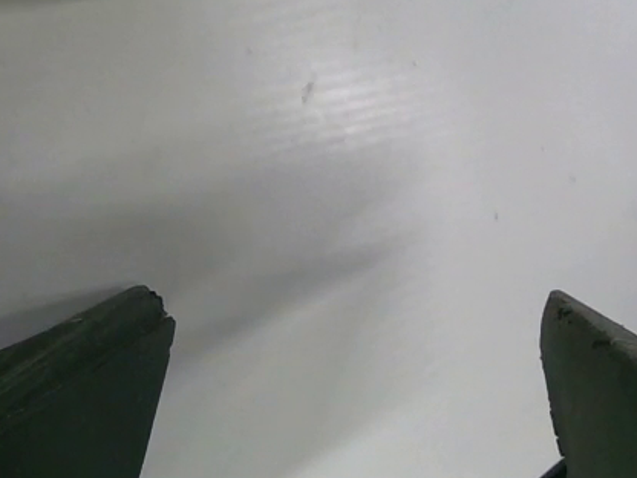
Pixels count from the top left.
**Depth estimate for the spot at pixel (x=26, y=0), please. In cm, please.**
Maybe 12.5 centimetres.

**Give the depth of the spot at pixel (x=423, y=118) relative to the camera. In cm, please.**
The spot at pixel (x=423, y=118) sits about 19.2 centimetres away.

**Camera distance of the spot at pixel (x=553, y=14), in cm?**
Its depth is about 21.4 centimetres.

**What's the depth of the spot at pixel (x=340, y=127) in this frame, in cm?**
17.5 centimetres from the camera.

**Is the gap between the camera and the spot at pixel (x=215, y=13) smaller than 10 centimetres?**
No

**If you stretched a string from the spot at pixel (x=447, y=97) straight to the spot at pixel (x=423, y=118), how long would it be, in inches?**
~0.4 inches

